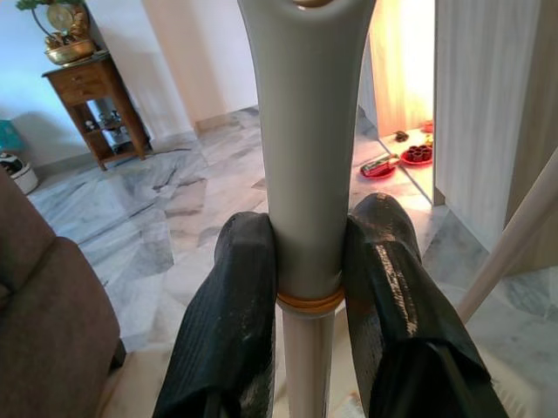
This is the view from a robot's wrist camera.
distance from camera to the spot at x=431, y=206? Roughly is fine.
1.27 m
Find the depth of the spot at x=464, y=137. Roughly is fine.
0.96 m
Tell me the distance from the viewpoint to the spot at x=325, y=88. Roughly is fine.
0.07 m
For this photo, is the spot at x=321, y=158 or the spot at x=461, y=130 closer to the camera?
The spot at x=321, y=158
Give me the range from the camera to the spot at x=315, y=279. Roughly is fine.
0.09 m
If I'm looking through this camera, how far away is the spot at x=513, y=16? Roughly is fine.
0.67 m
